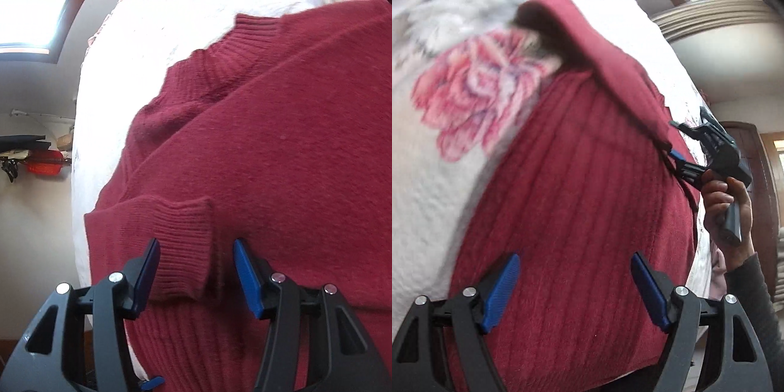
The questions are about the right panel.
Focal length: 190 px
What is the depth value of the dark red knit sweater seen at [569, 211]? Reply in plain English.
Answer:
The picture puts the dark red knit sweater seen at [569, 211] at a depth of 14.3 centimeters.
Find which of the point at [565, 262] and the point at [704, 111] lies farther from the camera. Reply in plain English.
Answer:
Of the point at [565, 262] and the point at [704, 111], the one farther from the camera is the point at [704, 111].
The point at [553, 148] is how far from the camera? Reply in plain English.
Answer:
The point at [553, 148] lies at roughly 13.6 centimeters from the camera.
